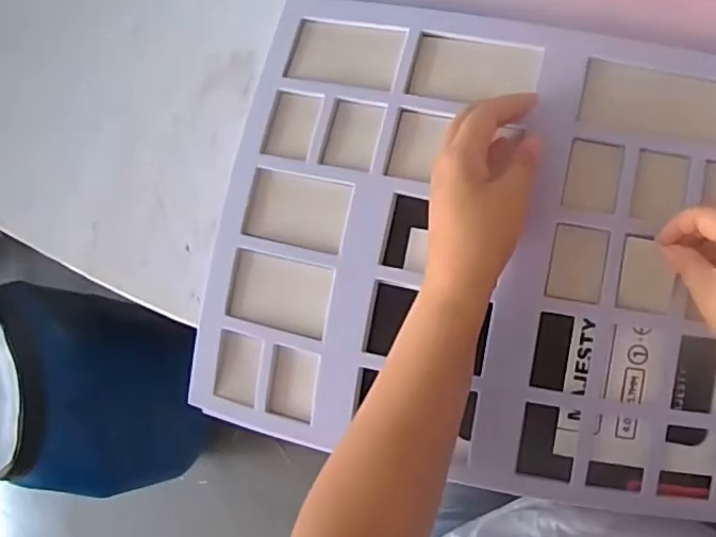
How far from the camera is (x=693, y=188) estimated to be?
41.9 cm

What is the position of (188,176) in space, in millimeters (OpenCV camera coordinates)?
(-163, -78, 595)

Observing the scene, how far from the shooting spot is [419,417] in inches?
15.42

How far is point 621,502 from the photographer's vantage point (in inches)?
16.47

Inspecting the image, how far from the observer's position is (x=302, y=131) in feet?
1.729

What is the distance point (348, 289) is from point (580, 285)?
17.2 cm

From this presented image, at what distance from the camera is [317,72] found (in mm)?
530

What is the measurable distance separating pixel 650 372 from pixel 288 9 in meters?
0.421

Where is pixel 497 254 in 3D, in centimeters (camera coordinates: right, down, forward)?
(8.7, -0.9, 40.1)

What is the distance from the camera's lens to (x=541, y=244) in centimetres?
45.3

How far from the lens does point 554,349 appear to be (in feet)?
1.475

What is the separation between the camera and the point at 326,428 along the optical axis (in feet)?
1.625

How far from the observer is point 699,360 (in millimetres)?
411

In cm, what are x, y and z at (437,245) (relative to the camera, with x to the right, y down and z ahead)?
(5.0, -1.4, 40.9)
